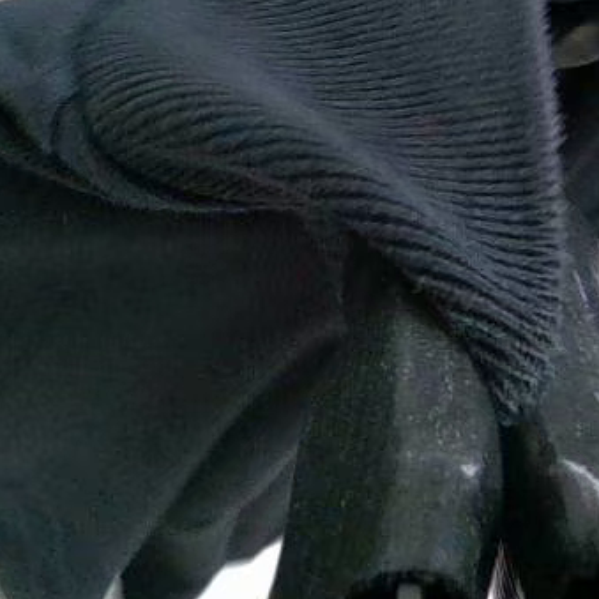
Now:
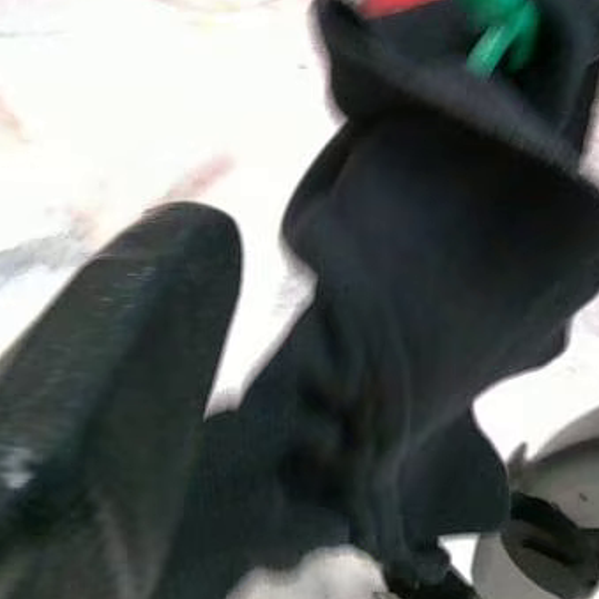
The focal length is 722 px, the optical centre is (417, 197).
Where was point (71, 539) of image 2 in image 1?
on the gripper
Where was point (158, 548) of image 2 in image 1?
on the gripper
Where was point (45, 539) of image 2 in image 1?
on the gripper
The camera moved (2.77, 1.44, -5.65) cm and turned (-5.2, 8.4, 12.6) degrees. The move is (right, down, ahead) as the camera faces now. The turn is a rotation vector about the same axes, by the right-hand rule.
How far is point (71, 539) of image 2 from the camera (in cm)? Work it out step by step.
Same point in image 1: it moves with the camera, so can't triangulate
Depth ≈ 6.4 cm
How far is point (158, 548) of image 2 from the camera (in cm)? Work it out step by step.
Same point in image 1: it moves with the camera, so can't triangulate
Depth ≈ 7.3 cm
